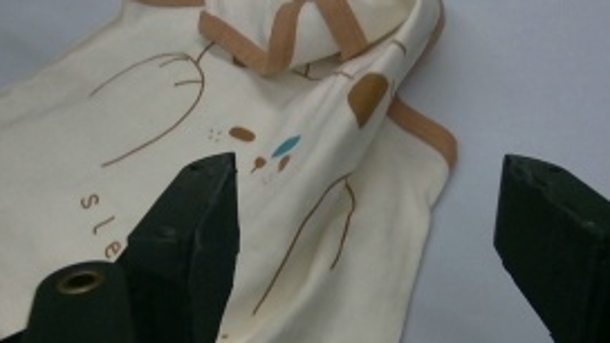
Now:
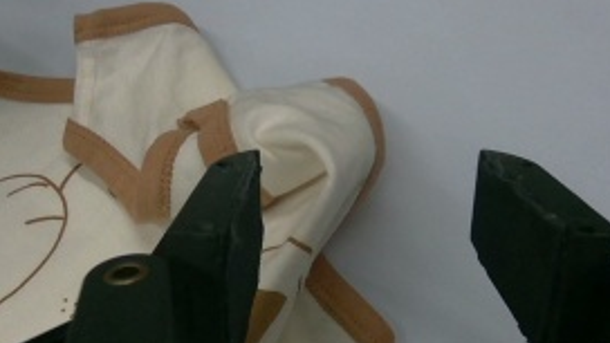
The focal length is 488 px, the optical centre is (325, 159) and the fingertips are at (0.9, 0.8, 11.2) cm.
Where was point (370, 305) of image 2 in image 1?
[439, 124]
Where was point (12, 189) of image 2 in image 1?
[162, 62]
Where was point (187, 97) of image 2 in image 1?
out of view
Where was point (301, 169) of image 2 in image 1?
[393, 14]
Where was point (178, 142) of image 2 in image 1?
[297, 7]
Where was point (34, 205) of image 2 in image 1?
[180, 72]
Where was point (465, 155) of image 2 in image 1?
[506, 28]
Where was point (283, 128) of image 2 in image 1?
out of view
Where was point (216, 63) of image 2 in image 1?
out of view
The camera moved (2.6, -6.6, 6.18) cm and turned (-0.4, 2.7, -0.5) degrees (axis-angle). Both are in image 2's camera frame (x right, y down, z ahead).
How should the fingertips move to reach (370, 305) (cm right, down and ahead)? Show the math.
Same point in image 1: (439, 124)
Lens distortion: small
With the camera's turn undone = (439, 124) rotated by (0.4, -2.7, 0.5) degrees = (415, 122)
Disparity in y = 122 - 305 = -183 px
Pixels from centre = 122 - 159 = -37 px
Depth = (focal length · move down - pixels from centre · move ahead) / disparity = (488 · (-6.6) - (-37) · 6.18) / (-183) = (-3220.8 - (-228.66)) / (-183) = -2992.14 / (-183) = 16.4 cm
Right of the camera = (x - centre x) · depth / focal length = (370 - 325) · 16.4 / 488 = 1.5 cm
Down from the camera = (y - centre y) · depth / focal length = (305 - 159) · 16.4 / 488 = 4.9 cm
Offset = (right, down, depth) - fingertips = (1.5, 4.9, 16.4) - (0.9, 0.8, 11.2) = (0.6, 4.1, 5.2) cm
Would closing now pinch that exact spot? no
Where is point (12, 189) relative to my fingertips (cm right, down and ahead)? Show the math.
Same point in image 1: (162, 62)
Lens distortion: small
With the camera's turn undone = (162, 62) rotated by (0.4, -2.7, 0.5) degrees = (137, 55)
Disparity in y = 55 - 189 = -134 px
Pixels from centre = 55 - 159 = -104 px
Depth = (focal length · move down - pixels from centre · move ahead) / disparity = (488 · (-6.6) - (-104) · 6.18) / (-134) = (-3220.8 - (-642.72)) / (-134) = -2578.08 / (-134) = 19.2 cm
Right of the camera = (x - centre x) · depth / focal length = (12 - 325) · 19.2 / 488 = -12.3 cm
Down from the camera = (y - centre y) · depth / focal length = (189 - 159) · 19.2 / 488 = 1.2 cm
Offset = (right, down, depth) - fingertips = (-12.3, 1.2, 19.2) - (0.9, 0.8, 11.2) = (-13.2, 0.4, 8.0) cm
Would closing now pinch that exact spot? no
